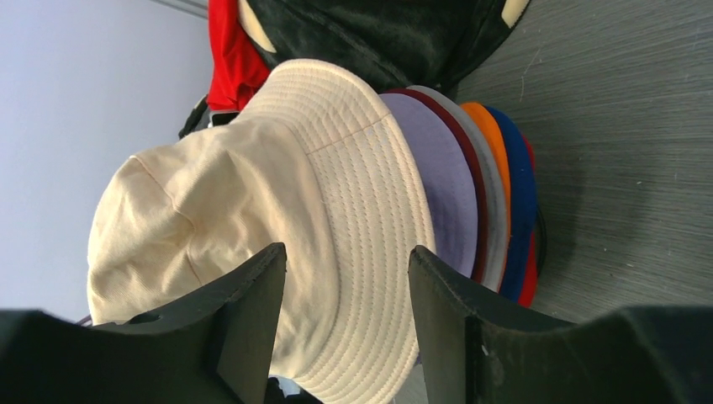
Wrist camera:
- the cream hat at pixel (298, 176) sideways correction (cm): 2.8 to the left
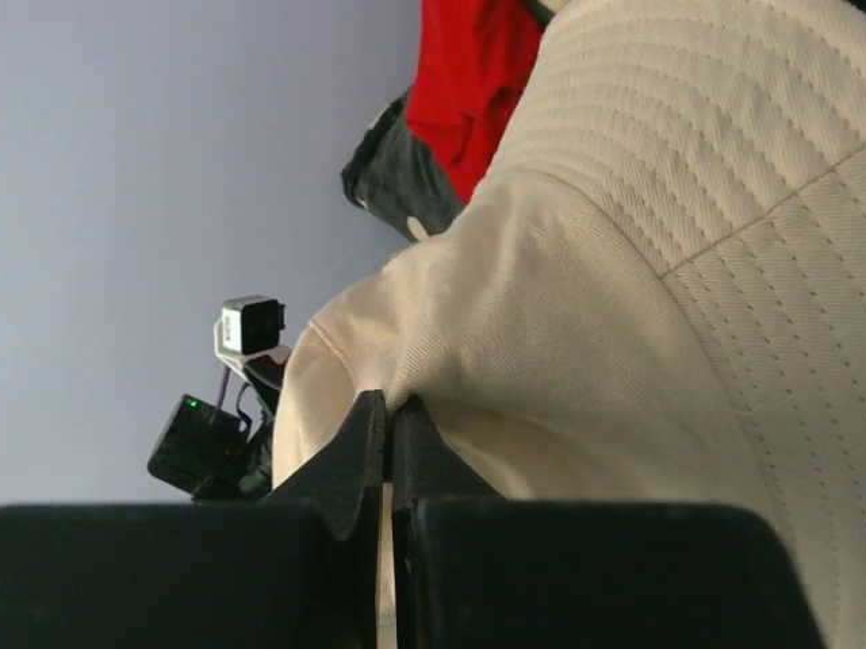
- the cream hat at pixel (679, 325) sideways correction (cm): 6.9 to the right
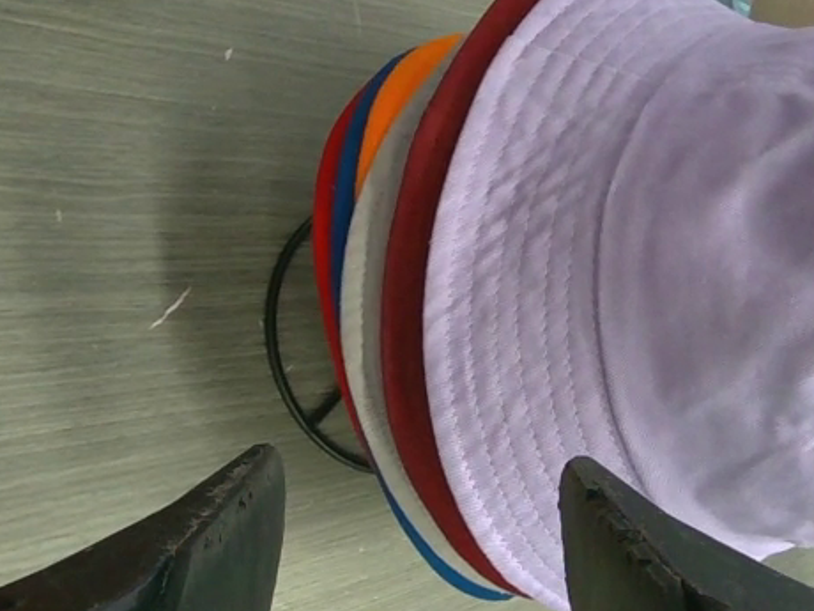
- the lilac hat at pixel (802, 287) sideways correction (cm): 8.4 to the right
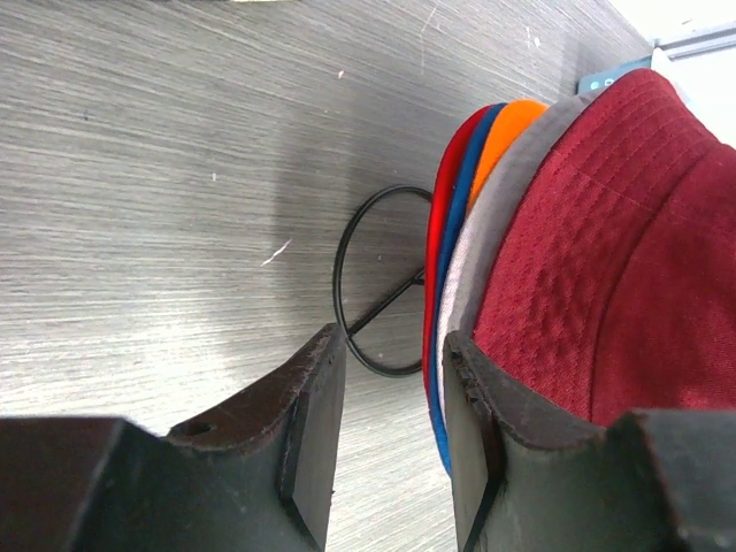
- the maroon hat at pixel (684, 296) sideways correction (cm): 10.7 to the right
